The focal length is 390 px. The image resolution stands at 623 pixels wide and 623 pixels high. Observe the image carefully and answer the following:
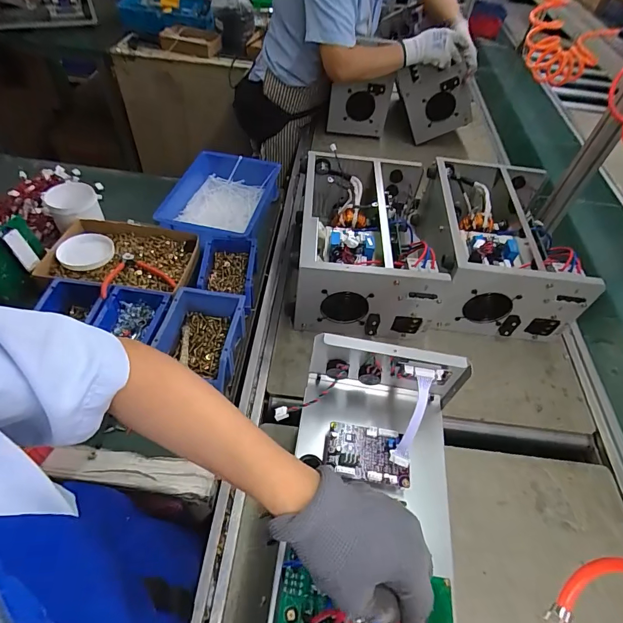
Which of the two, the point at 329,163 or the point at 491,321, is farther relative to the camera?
the point at 329,163

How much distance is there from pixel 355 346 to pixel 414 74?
989 millimetres

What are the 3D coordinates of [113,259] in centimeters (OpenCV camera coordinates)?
(-38.9, -10.2, 76.4)

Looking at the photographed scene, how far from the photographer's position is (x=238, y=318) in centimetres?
67.5

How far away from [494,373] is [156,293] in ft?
2.155

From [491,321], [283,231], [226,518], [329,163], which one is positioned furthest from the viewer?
[283,231]

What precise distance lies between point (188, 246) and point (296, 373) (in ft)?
1.148

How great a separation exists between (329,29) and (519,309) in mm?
876

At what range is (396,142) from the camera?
4.146 ft

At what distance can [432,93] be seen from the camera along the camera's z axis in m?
1.124

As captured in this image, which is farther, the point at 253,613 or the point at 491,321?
the point at 491,321

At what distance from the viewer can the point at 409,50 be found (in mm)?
1005

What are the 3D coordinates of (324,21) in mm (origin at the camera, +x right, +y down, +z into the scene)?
(35, -753, 1013)

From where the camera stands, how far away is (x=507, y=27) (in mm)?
1971

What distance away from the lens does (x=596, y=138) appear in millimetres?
793

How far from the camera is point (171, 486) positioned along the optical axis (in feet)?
1.843

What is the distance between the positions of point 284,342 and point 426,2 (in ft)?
3.497

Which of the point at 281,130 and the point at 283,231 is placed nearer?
the point at 283,231

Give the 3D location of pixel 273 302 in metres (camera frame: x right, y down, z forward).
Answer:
(-0.083, -0.020, 0.844)

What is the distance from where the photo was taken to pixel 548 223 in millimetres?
949

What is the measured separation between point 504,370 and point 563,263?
0.746ft

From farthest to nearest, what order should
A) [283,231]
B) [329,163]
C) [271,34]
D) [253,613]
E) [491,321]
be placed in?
[271,34] → [283,231] → [329,163] → [491,321] → [253,613]

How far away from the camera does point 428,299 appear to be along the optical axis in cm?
69.6
